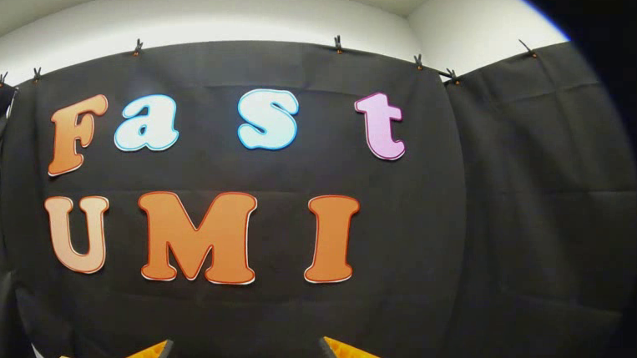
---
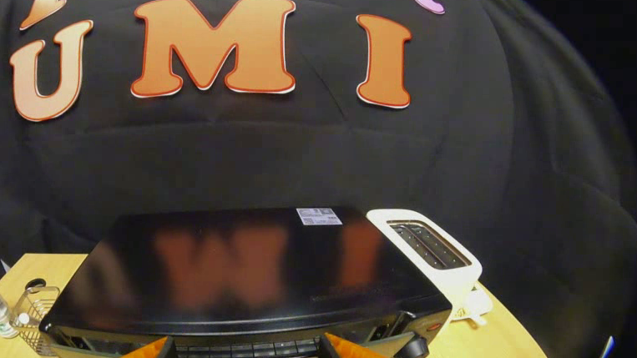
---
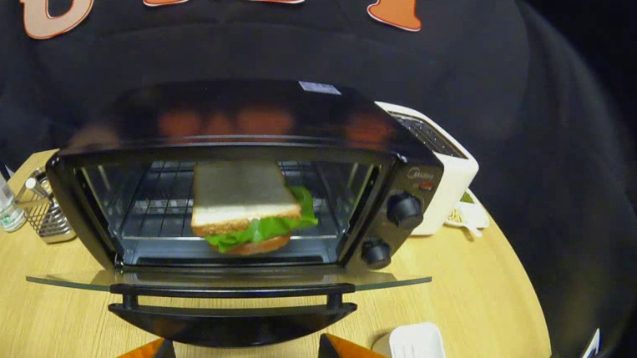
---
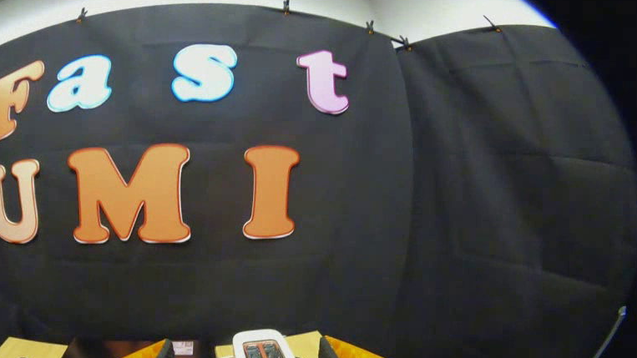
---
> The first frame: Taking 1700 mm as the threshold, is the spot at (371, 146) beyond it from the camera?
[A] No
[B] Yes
[A]
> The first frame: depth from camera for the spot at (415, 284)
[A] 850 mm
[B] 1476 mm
[A]
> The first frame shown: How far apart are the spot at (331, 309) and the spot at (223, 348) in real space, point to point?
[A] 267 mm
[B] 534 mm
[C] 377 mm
[C]
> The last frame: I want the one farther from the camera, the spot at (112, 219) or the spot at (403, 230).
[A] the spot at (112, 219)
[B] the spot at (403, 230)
[B]
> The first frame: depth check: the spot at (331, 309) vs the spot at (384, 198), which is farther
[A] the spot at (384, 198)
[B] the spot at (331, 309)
[A]
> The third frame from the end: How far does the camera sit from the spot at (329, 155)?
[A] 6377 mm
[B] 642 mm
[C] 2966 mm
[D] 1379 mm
[B]
